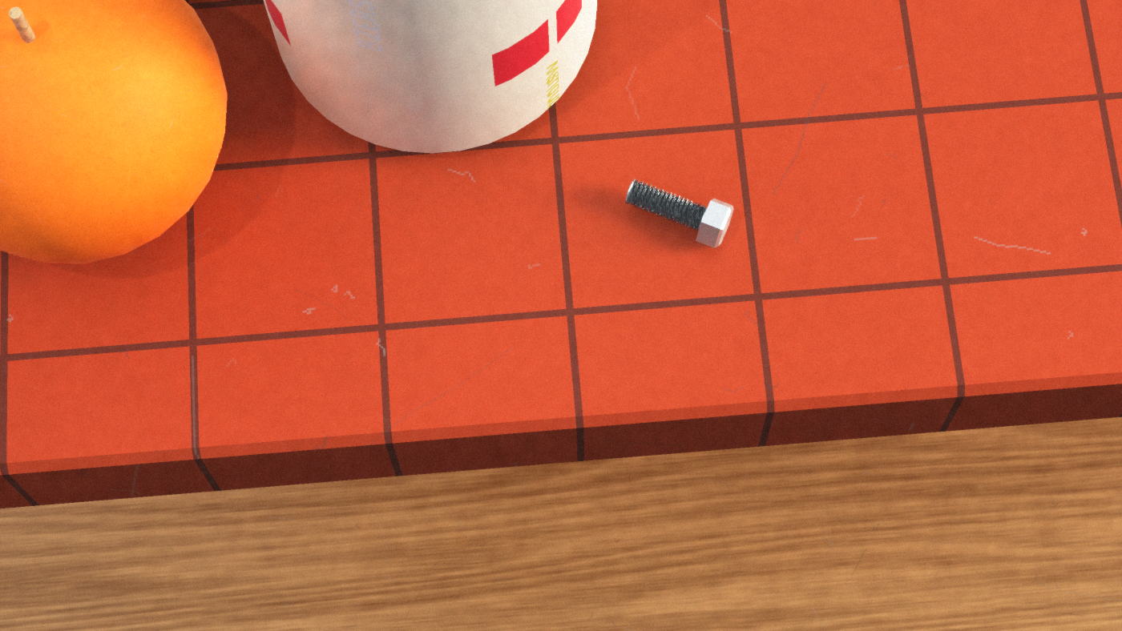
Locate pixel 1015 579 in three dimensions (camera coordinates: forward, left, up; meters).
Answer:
(1.061, -0.229, -0.133)

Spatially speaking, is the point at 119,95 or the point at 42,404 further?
the point at 42,404

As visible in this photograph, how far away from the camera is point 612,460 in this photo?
1.08m

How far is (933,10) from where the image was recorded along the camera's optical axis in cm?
47.7

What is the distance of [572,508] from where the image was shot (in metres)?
1.08

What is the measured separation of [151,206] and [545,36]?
87mm

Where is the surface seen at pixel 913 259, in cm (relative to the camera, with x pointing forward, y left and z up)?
(45.6, -7.6, 1.2)

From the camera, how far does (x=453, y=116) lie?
0.44 meters

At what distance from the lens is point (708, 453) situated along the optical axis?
1.09 m

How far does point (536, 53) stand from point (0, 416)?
0.14m

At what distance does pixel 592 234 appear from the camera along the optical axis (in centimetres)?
45.9

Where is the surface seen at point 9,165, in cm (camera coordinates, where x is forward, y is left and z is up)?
(40.9, 10.7, 2.9)

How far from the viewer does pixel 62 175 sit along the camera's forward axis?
41.1 centimetres

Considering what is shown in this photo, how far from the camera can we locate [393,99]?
0.44 meters

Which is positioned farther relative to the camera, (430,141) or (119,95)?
(430,141)

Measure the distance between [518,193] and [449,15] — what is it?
2.73 inches

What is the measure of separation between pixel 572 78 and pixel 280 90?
66 mm

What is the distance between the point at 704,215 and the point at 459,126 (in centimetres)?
5.6

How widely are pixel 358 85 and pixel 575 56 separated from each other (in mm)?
51

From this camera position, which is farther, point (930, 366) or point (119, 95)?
point (930, 366)

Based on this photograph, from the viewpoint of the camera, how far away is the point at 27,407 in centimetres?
44.8
